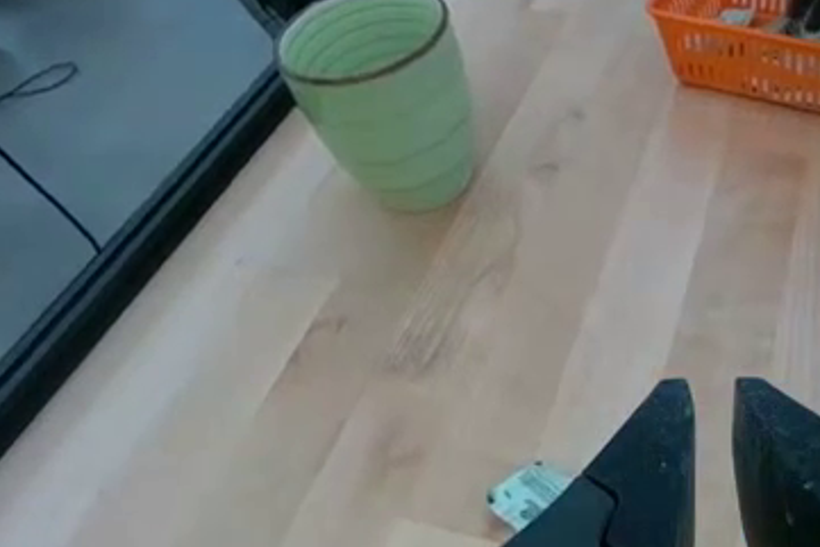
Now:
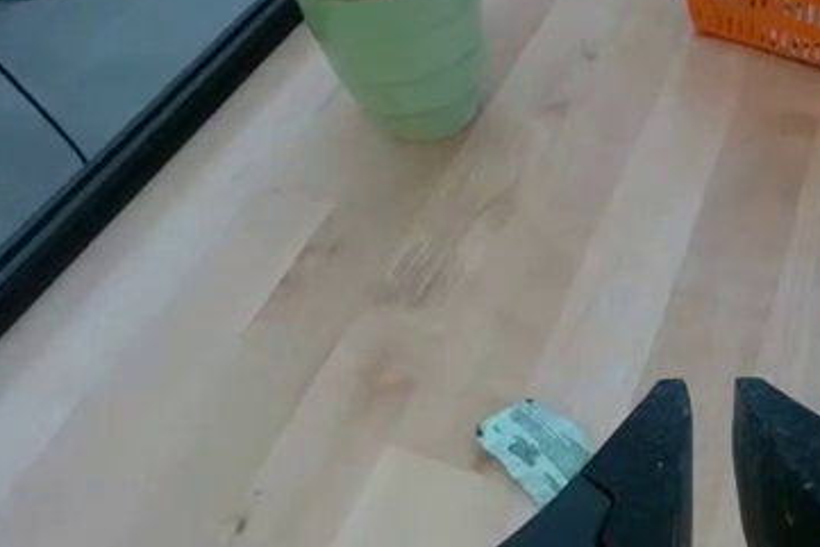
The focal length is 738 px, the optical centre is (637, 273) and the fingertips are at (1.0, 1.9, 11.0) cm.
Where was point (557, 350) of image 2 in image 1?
[563, 411]
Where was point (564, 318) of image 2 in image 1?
[568, 378]
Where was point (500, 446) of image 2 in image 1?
[512, 511]
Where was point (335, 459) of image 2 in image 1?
[351, 535]
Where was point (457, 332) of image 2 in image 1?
[464, 399]
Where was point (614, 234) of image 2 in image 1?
[612, 290]
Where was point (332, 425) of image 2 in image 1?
[348, 497]
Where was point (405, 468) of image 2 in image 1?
[420, 539]
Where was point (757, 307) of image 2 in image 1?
[759, 351]
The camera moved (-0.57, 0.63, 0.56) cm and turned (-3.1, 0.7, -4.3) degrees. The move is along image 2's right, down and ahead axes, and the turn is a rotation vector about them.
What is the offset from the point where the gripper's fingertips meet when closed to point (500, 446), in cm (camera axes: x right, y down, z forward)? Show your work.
Match in image 1: (512, 511)
Lens distortion: small
Without the rotation = (512, 511) rotated by (3.1, -0.7, 4.3) degrees = (489, 458)
Shift in y = 458 - 446 = 12 px
Pixels from centre = 458 - 273 = 185 px
Depth = (focal length × move down - pixels from centre × move ahead) / shift = (738 × 0.63 - 185 × 0.56) / 12 = (464.94 - 103.6) / 12 = 361.34 / 12 = 30.1 cm
Right of the camera = (x - centre x) × depth / focal length = (500 - 637) × 30.1 / 738 = -5.6 cm
Down from the camera = (y - centre y) × depth / focal length = (446 - 273) × 30.1 / 738 = 7.1 cm
From the fingertips = (right, down, depth) - fingertips = (-5.6, 7.1, 30.1) - (1.0, 1.9, 11.0) = (-6.6, 5.2, 19.1) cm
Would the fingertips close on that exact spot? no
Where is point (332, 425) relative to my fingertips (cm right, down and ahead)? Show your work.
Match in image 1: (348, 497)
Lens distortion: small
Without the rotation = (348, 497) rotated by (3.1, -0.7, 4.3) degrees = (327, 433)
Shift in y = 433 - 425 = 8 px, too small to triangulate
Depth by eye ≈ 31.3 cm
Right of the camera = (x - centre x) × depth / focal length = (332 - 637) × 31.3 / 738 = -12.9 cm
Down from the camera = (y - centre y) × depth / focal length = (425 - 273) × 31.3 / 738 = 6.4 cm
From the fingertips = (right, down, depth) - fingertips = (-12.9, 6.4, 31.3) - (1.0, 1.9, 11.0) = (-13.9, 4.5, 20.3) cm
Would the fingertips close on that exact spot? no
